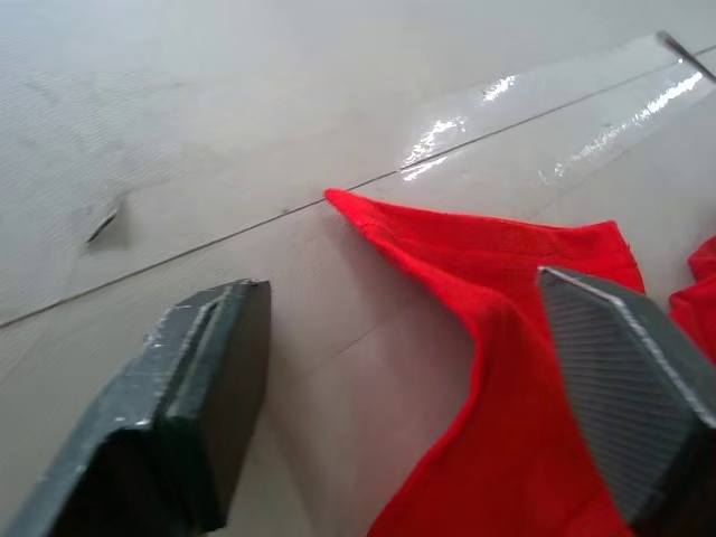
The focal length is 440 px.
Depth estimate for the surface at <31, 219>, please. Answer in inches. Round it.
About 4 inches.

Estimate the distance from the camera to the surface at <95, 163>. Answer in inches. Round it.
About 4 inches.

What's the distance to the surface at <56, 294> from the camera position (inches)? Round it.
About 3 inches.

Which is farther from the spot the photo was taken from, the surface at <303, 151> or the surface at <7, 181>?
The surface at <303, 151>.

